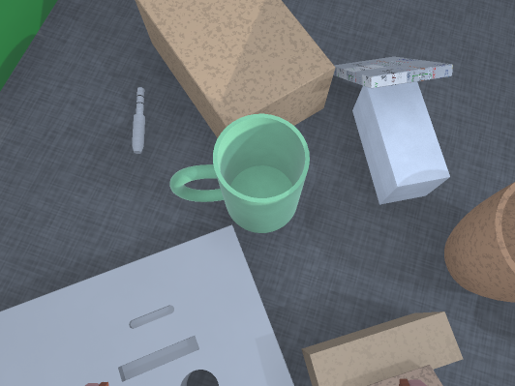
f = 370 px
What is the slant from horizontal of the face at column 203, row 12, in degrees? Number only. 0
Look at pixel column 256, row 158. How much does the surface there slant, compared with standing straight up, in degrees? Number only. 0
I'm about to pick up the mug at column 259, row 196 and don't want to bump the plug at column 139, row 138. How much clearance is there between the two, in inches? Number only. 3
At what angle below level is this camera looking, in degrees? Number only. 71
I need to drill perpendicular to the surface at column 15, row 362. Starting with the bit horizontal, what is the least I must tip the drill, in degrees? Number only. 90
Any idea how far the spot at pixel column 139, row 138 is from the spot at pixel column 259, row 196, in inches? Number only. 5
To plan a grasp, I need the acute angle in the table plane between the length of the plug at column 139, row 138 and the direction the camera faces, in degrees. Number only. 0
